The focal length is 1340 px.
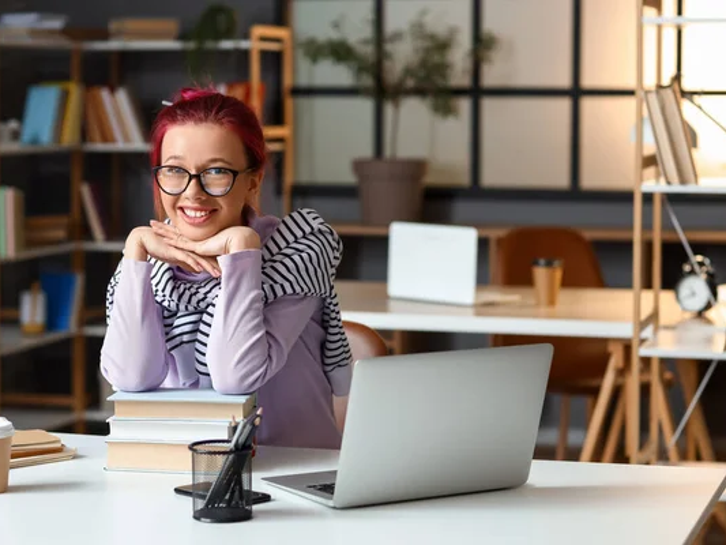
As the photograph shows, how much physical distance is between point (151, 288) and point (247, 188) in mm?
222

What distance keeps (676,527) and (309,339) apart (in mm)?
765

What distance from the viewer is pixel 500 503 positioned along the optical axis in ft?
5.88

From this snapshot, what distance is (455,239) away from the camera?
3.88 m

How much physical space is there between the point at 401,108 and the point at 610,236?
1146mm

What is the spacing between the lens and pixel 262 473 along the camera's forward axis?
1.93 m

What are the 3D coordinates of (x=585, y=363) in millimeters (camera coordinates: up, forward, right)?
(-311, 4615, 762)

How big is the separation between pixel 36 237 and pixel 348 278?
1.39 meters

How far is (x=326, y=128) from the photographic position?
5.94 m

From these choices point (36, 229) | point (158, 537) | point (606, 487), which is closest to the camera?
point (158, 537)

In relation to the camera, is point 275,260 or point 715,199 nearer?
point 275,260

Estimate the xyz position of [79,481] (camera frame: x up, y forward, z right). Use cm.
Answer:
(-29, 187, -40)

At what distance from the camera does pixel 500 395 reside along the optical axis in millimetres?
1812

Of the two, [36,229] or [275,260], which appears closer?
[275,260]

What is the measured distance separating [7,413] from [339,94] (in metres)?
1.97

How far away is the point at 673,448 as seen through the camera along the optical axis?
3.68m

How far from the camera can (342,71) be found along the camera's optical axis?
19.4 ft

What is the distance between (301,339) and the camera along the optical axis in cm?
223

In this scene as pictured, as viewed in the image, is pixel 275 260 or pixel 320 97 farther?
pixel 320 97

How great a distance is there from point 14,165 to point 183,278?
3.79 meters

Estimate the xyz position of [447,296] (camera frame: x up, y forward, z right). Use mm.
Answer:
(-70, 3960, 249)

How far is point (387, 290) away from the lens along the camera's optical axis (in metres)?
4.24

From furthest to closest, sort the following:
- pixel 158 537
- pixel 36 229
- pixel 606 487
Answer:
1. pixel 36 229
2. pixel 606 487
3. pixel 158 537
